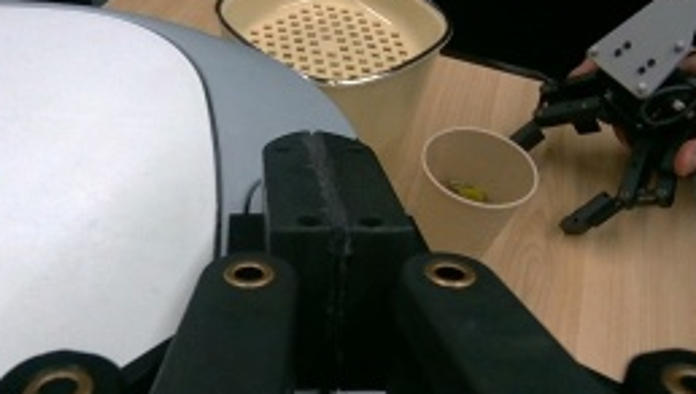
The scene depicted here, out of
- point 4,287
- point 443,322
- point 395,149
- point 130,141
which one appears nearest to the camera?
point 443,322

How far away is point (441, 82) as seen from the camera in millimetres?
588

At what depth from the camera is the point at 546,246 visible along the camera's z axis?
18.13 inches

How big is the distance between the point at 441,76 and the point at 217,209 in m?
0.52

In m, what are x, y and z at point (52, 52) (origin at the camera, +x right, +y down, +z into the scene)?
(-0.075, -0.037, 0.141)

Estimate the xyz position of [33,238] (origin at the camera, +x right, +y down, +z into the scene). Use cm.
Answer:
(-5.9, 0.8, 10.3)

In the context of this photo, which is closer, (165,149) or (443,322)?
(443,322)

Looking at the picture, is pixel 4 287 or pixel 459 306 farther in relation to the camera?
pixel 4 287

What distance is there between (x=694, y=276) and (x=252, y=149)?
0.44 metres

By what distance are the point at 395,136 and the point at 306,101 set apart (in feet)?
0.93

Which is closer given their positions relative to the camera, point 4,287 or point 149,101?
point 4,287

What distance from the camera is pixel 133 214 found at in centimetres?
11.2

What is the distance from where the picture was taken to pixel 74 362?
0.193 ft

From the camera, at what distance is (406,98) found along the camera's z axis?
402 mm

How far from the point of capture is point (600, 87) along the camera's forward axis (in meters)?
0.47

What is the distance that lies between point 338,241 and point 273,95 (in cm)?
7.1

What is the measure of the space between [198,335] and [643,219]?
497 mm

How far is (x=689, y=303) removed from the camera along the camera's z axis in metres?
0.44

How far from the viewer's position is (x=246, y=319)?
0.218 feet

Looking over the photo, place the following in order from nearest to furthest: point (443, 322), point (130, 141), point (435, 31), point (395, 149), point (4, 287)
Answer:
point (443, 322), point (4, 287), point (130, 141), point (435, 31), point (395, 149)

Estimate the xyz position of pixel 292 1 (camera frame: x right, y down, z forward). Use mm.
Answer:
(-44, -151, 451)

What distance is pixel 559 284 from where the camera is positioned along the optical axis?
1.434 feet

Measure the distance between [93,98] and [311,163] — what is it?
0.06 m
